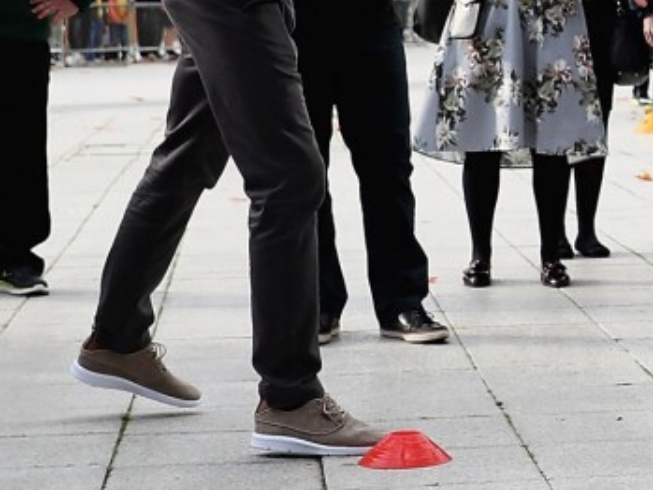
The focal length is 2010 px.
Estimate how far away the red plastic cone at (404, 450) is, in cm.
517.6
